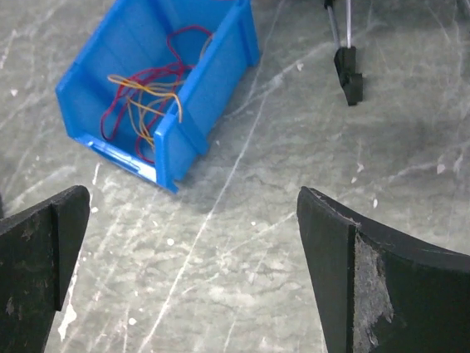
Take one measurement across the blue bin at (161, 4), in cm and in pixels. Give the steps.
Actual size ≈ 17.3 cm
Opposite edges: (98, 26), (226, 101)
Size in pixels = √((226 - 98)² + (101 - 26)²) = 148 px
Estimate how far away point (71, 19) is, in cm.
59.5
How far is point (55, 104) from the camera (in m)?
0.538
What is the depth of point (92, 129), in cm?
45.2
